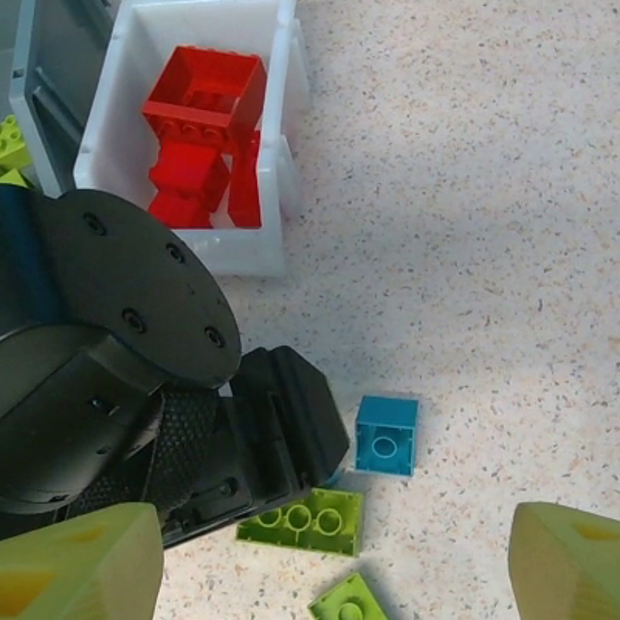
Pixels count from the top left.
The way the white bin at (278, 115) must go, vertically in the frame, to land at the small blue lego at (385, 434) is down.
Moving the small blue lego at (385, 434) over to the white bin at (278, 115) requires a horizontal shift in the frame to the left.
